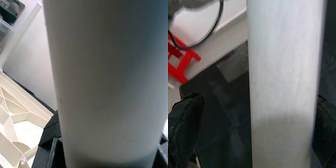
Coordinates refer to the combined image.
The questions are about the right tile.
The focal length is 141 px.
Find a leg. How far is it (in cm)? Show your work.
Location: (284, 88)
Edge pixels: (249, 84), (318, 84)
Span in the image = 318 - 249 = 69 px
Real span ≈ 3.3 cm
Distance = focal length × real span / span in the image = 141 × 3.3 / 69 = 6.7 cm
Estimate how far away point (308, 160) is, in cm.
7.0
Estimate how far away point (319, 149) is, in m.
0.073
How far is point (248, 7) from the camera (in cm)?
6.7
